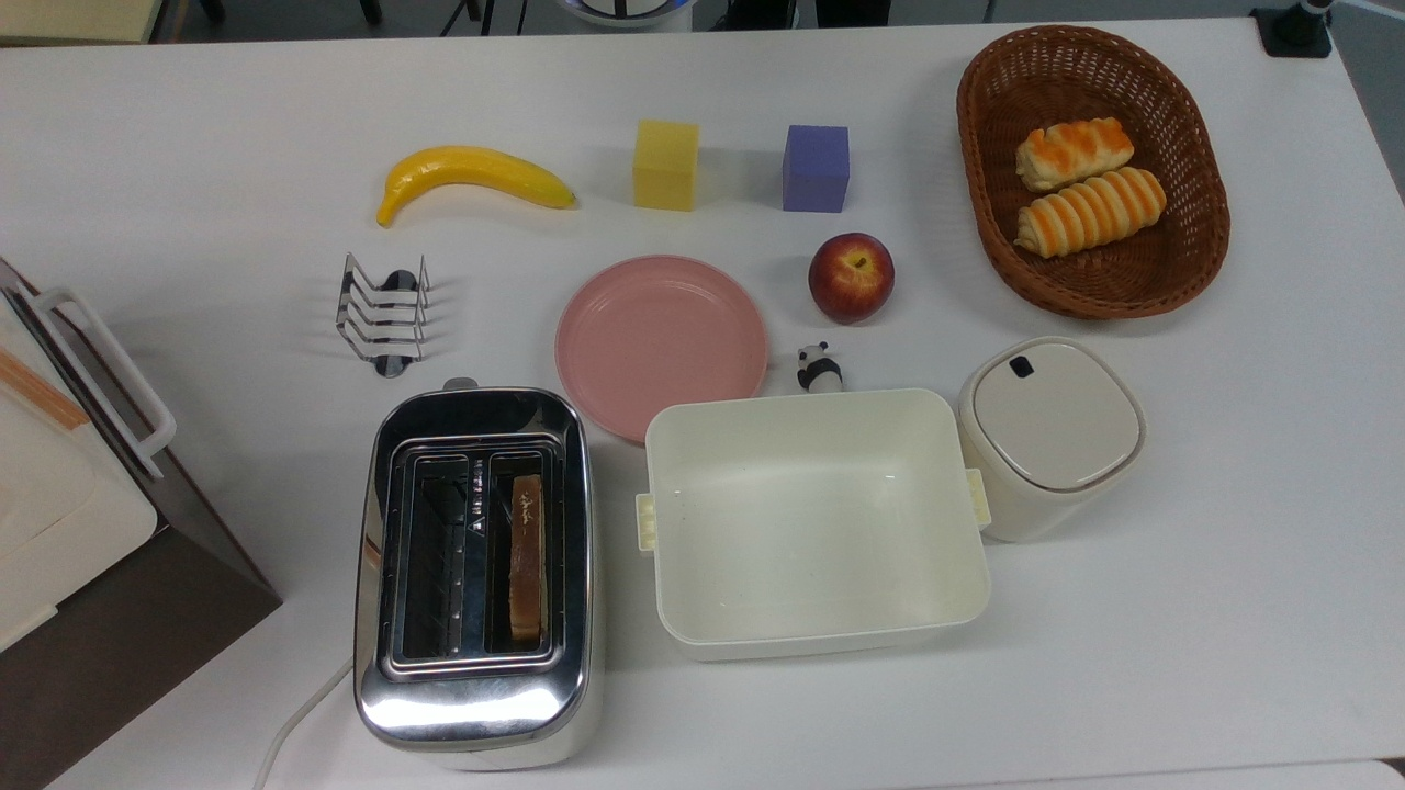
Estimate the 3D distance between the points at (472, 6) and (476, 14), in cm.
1.0
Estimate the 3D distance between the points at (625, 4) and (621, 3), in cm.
0.7
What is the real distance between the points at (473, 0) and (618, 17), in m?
0.091
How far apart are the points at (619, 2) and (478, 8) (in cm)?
9.0
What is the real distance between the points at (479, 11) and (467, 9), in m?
0.011
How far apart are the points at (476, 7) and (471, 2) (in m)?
0.008
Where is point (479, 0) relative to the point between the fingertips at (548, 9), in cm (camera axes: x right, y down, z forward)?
-4.3, -0.3, -0.7
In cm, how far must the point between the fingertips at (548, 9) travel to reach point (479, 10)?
4.4
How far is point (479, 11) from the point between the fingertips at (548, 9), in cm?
4.4
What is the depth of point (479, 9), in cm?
62.6
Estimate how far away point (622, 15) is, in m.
0.626
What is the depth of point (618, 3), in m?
0.618
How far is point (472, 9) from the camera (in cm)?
61.7
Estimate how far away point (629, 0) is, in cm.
62.1
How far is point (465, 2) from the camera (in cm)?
61.2
